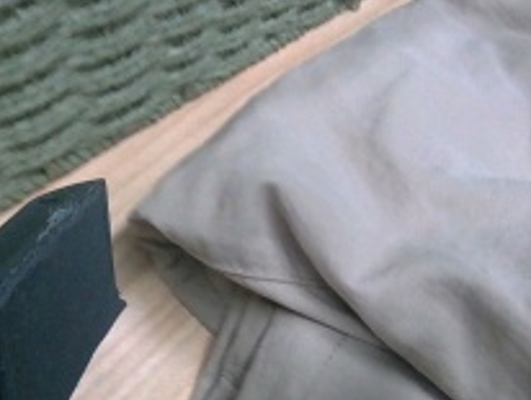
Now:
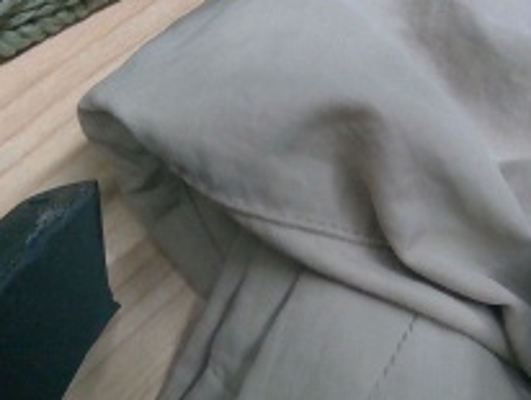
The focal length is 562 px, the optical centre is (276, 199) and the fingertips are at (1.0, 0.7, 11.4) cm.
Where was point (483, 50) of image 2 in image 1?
[391, 171]
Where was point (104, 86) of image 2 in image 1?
[143, 205]
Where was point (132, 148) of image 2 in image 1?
[163, 242]
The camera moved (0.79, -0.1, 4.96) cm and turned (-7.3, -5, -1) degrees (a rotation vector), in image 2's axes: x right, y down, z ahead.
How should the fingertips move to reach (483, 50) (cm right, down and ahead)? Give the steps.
Match in image 1: (391, 171)
Lens distortion: small
Without the rotation = (391, 171) rotated by (7.3, 5, 1) degrees = (446, 99)
Parallax in y = 99 - 50 = 49 px
Pixels from centre = 99 - 199 = -100 px
Depth = (focal length · move down - pixels from centre · move ahead) / parallax = (562 · (-0.1) - (-100) · 4.96) / 49 = (-56.2 - (-496)) / 49 = 439.8 / 49 = 9.0 cm
Right of the camera = (x - centre x) · depth / focal length = (483 - 276) · 9.0 / 562 = 3.3 cm
Down from the camera = (y - centre y) · depth / focal length = (50 - 199) · 9.0 / 562 = -2.4 cm
Offset = (right, down, depth) - fingertips = (3.3, -2.4, 9.0) - (1.0, 0.7, 11.4) = (2.3, -3.1, -2.4) cm
Between the fingers? no
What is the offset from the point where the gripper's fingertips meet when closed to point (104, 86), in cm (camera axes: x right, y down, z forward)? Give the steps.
Match in image 1: (143, 205)
Lens distortion: small
Without the rotation = (143, 205) rotated by (7.3, 5, 1) degrees = (194, 132)
Parallax in x = 194 - 104 = 90 px
Pixels from centre = 194 - 276 = -82 px
Depth = (focal length · move right - pixels from centre · move ahead) / parallax = (562 · 0.79 - (-82) · 4.96) / 90 = (443.98 - (-406.72)) / 90 = 850.7 / 90 = 9.5 cm
Right of the camera = (x - centre x) · depth / focal length = (104 - 276) · 9.5 / 562 = -2.9 cm
Down from the camera = (y - centre y) · depth / focal length = (86 - 199) · 9.5 / 562 = -1.9 cm
Offset = (right, down, depth) - fingertips = (-2.9, -1.9, 9.5) - (1.0, 0.7, 11.4) = (-3.9, -2.6, -1.9) cm
Between the fingers? no
